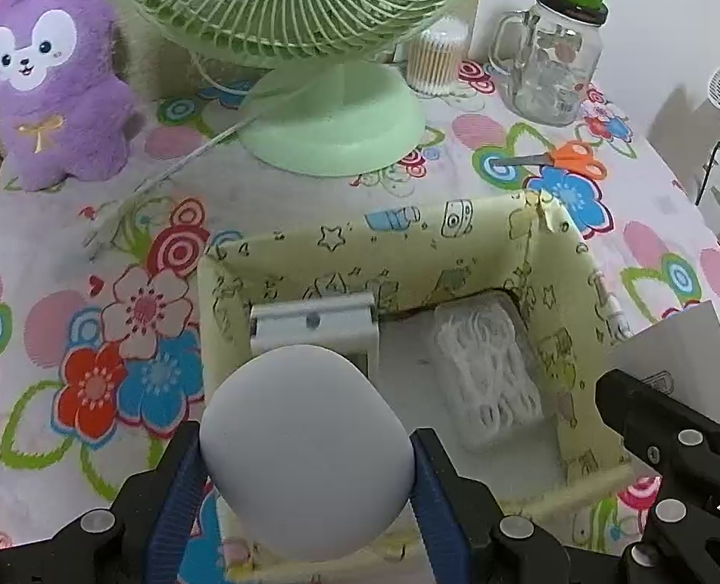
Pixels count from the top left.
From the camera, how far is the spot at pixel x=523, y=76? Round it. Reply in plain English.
It's 41 cm away.
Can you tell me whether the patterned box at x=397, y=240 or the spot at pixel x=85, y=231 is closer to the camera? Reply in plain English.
It's the patterned box at x=397, y=240.
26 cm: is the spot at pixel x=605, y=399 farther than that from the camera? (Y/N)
N.
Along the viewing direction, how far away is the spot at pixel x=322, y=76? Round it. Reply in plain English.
It's about 36 cm away.
